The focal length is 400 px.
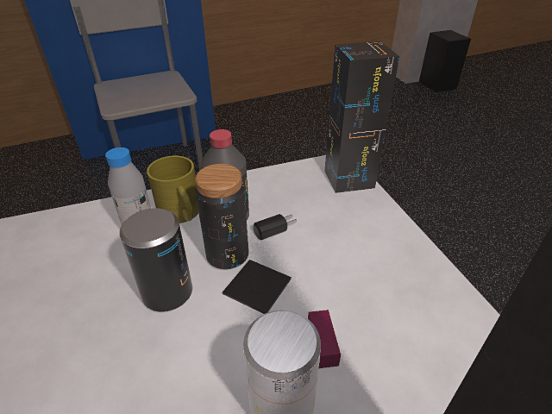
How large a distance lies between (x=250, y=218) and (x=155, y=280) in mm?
217

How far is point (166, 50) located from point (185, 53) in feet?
0.328

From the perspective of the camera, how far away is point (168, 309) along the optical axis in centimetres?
50.1

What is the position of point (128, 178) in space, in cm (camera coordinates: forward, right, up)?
(54.0, -19.9, 3.8)

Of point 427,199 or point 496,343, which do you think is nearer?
point 496,343

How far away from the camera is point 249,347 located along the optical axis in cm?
33.4

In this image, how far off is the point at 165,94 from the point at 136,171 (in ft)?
4.981

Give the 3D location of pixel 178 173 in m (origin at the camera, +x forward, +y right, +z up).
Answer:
(0.658, -0.159, 0.054)

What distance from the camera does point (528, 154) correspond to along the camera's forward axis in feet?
7.735

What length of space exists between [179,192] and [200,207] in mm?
101

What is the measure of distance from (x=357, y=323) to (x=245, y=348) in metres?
0.203

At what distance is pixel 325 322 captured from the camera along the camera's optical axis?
465mm

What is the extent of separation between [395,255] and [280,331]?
0.292 meters

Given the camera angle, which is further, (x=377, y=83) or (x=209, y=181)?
(x=377, y=83)

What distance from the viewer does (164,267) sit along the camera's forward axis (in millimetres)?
457

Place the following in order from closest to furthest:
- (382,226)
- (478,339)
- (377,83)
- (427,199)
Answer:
(478,339) < (377,83) < (382,226) < (427,199)

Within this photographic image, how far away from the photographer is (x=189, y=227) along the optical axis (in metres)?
0.631

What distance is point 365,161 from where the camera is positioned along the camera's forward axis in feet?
2.182

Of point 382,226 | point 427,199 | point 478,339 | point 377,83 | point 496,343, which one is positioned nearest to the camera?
point 496,343

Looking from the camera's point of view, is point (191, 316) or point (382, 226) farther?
point (382, 226)

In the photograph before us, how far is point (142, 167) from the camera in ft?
7.480

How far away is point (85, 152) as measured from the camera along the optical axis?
2.324m

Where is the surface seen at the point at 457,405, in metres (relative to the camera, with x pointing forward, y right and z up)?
(0.277, 0.125, -0.137)
